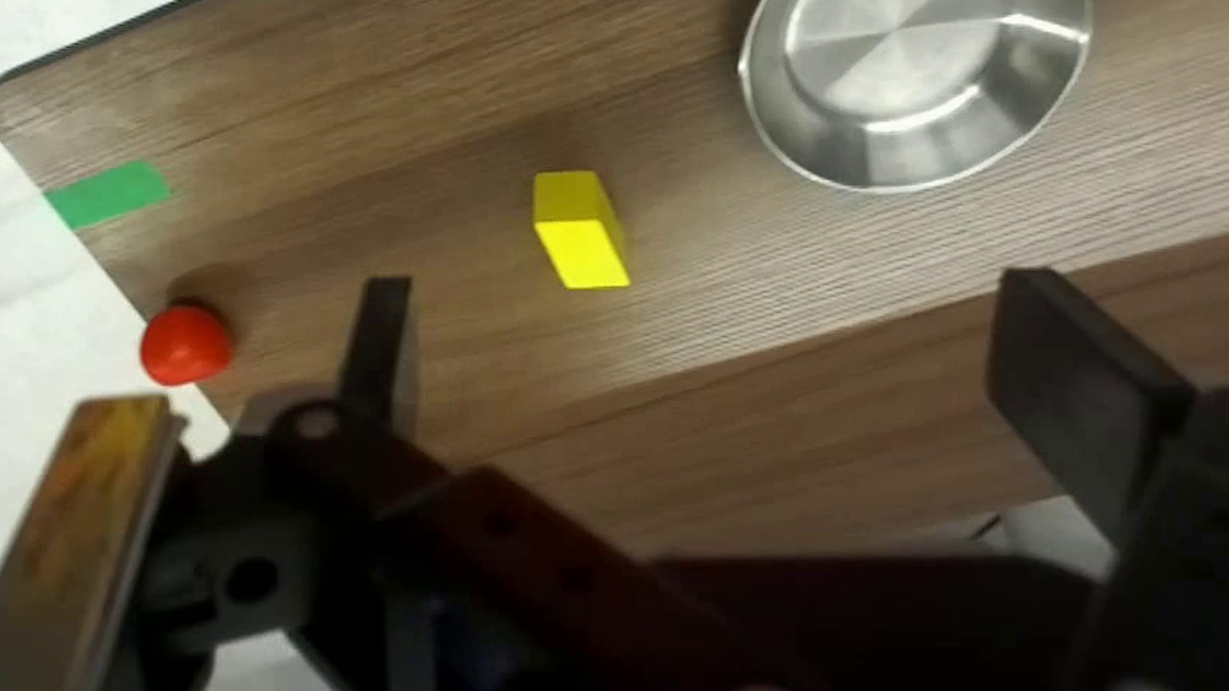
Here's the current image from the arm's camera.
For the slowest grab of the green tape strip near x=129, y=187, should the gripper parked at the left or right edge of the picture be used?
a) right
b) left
a

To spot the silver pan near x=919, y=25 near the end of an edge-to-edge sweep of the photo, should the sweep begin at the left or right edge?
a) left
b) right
a

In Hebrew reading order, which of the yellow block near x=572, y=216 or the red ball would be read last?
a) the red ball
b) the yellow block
a

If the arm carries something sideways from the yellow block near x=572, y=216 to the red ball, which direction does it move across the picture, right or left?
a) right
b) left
b

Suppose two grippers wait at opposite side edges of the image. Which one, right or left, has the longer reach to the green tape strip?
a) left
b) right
b

